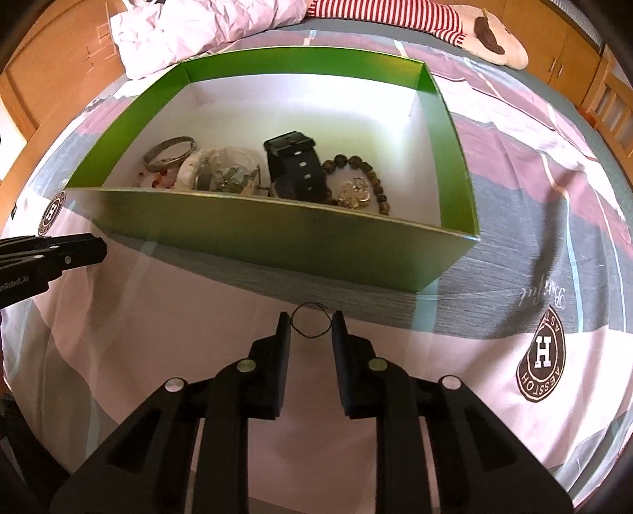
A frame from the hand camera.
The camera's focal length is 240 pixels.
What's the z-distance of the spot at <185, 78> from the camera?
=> Around 206 mm.
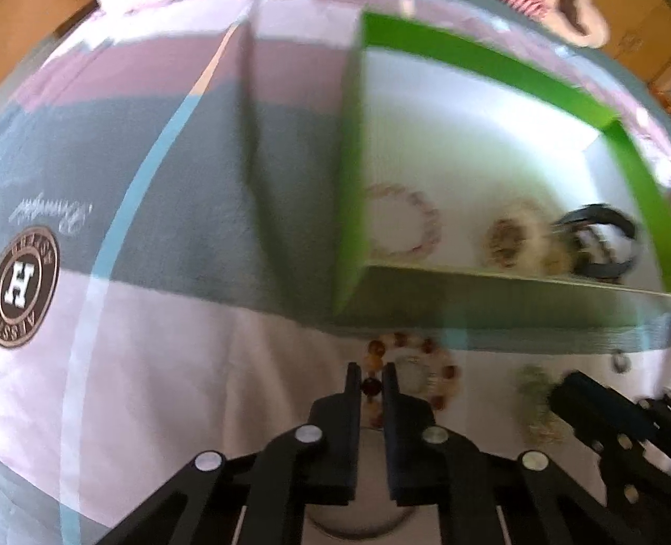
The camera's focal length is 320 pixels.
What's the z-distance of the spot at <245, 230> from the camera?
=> Around 167 mm.
